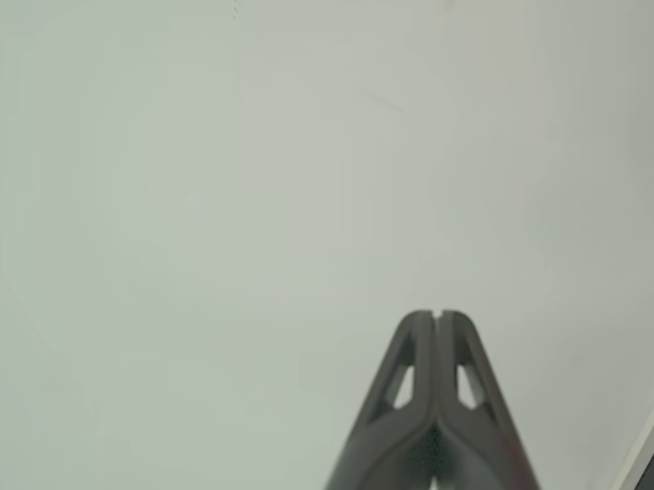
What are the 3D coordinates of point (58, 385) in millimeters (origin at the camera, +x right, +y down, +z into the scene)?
(-295, 158, 716)

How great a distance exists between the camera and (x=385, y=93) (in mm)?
547

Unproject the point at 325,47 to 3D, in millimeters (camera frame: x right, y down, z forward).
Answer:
(-1, -169, 538)

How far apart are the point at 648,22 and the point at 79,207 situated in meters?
0.549

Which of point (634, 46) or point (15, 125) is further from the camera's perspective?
point (15, 125)

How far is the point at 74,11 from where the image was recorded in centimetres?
55.0

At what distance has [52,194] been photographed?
621 mm

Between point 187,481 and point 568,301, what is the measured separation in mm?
512

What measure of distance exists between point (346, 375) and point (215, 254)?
0.194 meters

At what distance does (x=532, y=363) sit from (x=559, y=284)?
104 millimetres

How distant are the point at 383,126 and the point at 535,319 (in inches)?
10.41

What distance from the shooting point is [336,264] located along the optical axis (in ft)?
2.041

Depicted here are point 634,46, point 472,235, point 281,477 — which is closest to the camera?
point 634,46

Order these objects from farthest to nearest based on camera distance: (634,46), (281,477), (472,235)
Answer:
(281,477)
(472,235)
(634,46)

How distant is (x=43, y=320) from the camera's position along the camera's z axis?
0.683 metres

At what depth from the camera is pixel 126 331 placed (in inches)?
26.74

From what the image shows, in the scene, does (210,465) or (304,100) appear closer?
(304,100)

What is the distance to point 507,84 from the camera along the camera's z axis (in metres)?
0.532

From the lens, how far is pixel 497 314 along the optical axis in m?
0.627

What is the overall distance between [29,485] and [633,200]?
78.2cm

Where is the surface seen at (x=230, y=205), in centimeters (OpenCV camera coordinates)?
(-9.1, -3.7, 60.7)

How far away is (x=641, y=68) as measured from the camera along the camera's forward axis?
51.3 cm

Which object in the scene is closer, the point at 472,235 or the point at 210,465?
the point at 472,235
